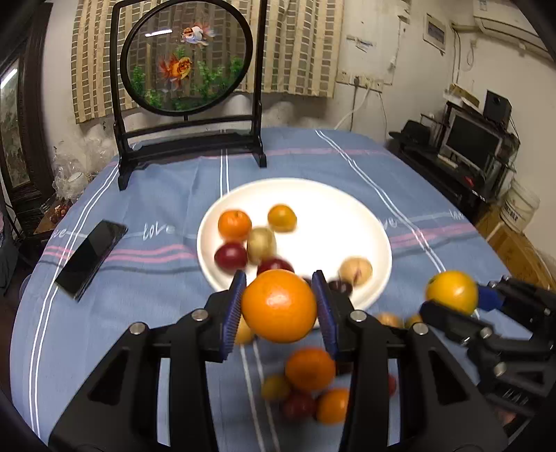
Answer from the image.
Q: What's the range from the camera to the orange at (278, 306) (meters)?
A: 0.088 meters
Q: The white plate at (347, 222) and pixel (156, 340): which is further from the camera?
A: the white plate at (347, 222)
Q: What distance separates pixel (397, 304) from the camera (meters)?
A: 0.224 meters
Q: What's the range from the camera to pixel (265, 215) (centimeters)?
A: 33.1 centimeters
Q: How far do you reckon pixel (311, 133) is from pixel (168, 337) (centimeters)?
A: 67.3 centimeters
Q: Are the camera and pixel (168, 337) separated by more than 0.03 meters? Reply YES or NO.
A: YES
